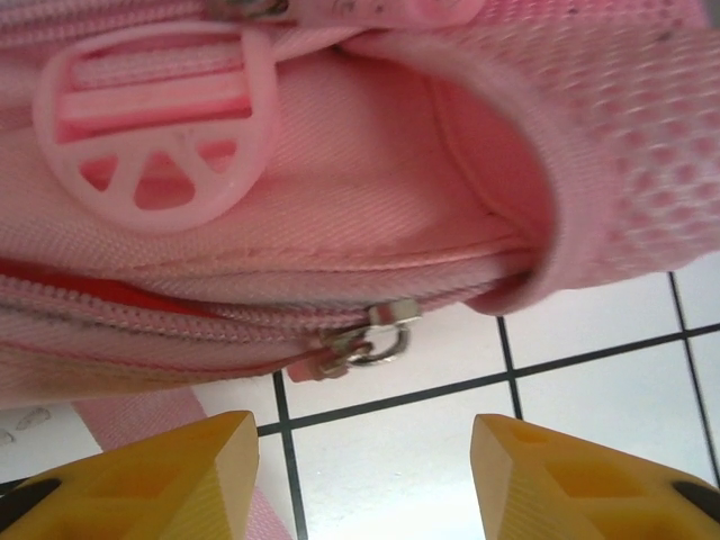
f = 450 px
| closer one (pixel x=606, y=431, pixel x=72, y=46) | Pixel x=72, y=46 |
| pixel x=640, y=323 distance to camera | 21 centimetres |
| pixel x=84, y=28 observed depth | 8 centimetres |
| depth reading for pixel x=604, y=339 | 21 centimetres |
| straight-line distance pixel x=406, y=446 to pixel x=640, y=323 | 13 centimetres |
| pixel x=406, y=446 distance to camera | 18 centimetres |
